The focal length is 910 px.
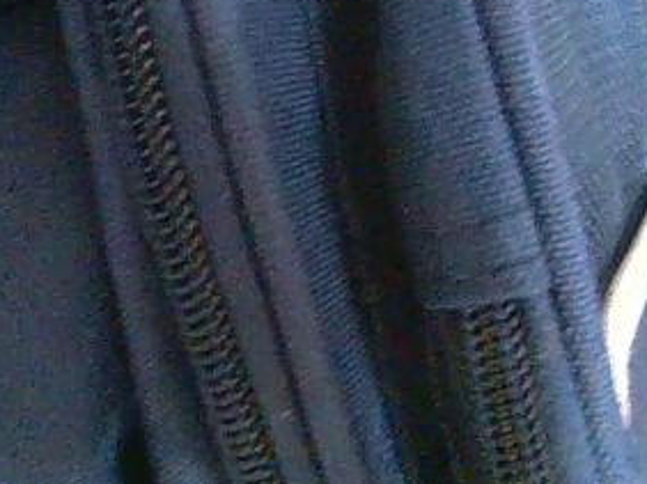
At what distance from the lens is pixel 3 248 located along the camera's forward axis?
0.10m

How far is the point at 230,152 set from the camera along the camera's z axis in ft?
0.29

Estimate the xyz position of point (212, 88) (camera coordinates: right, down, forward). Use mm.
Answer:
(-11, -15, 87)

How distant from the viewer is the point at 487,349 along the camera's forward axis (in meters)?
0.10

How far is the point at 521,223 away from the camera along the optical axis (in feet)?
0.32

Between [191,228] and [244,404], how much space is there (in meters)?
0.02

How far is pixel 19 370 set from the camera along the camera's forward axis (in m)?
0.10

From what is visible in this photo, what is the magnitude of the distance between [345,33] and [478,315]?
0.03m

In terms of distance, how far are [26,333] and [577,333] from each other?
62 millimetres

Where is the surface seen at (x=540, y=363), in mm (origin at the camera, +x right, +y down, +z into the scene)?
(22, 13, 99)

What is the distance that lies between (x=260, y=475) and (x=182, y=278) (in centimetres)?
2.4

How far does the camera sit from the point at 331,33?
9.9 cm

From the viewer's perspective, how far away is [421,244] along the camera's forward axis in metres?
0.10

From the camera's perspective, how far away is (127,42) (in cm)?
8.6

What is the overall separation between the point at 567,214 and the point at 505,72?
16 millimetres

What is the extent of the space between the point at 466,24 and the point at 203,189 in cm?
3.1

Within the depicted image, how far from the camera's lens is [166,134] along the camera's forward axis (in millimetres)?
88

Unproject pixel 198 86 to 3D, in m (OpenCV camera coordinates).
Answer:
(-0.012, -0.015, 0.086)

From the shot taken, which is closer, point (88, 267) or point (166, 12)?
point (166, 12)
